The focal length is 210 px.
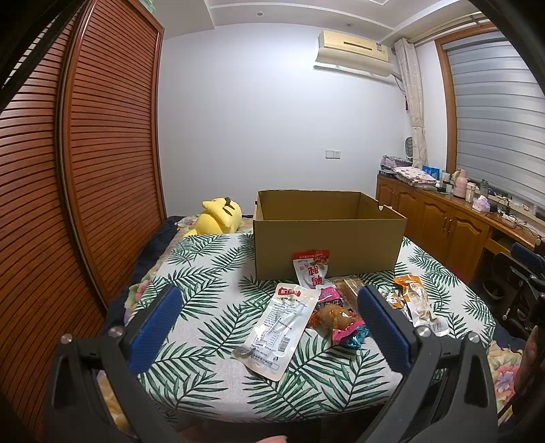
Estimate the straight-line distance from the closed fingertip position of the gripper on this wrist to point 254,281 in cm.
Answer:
27.7

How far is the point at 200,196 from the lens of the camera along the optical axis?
2.212m

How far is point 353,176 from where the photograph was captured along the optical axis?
223.4 centimetres

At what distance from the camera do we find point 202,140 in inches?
78.33

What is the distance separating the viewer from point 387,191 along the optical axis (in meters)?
2.061

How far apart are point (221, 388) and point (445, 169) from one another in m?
2.343

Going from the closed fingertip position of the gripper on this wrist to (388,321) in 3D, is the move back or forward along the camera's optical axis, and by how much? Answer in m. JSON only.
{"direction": "back", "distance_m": 0.057}

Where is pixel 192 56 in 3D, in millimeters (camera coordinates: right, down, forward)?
(-862, -1860, 1608)

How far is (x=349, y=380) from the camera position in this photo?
0.188 m

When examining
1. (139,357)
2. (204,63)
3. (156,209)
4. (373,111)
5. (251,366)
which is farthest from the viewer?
(373,111)

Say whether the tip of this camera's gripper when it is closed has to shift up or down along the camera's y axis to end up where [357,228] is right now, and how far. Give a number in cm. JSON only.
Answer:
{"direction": "up", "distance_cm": 3.1}

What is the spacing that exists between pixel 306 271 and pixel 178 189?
2154 mm

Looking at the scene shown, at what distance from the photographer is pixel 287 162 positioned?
214.2 cm

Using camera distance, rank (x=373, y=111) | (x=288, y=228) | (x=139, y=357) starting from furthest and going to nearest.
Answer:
(x=373, y=111) → (x=288, y=228) → (x=139, y=357)

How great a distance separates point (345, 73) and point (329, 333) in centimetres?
251.6

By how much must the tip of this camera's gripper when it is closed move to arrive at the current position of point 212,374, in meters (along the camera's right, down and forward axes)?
(-0.072, 0.147, 0.071)

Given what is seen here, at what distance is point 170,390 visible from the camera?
6.60 inches

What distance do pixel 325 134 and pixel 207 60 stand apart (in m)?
1.542

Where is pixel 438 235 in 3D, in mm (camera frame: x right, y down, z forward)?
(1354, 79, 1291)

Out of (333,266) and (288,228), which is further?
(333,266)

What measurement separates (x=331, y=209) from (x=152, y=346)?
22.81 inches

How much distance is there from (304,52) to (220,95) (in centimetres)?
104.4

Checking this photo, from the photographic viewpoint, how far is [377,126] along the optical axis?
2.015 metres

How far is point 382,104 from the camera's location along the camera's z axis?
6.262 feet

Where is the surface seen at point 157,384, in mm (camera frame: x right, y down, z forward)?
(-139, 193, 172)

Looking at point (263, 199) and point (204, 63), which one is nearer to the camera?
point (263, 199)
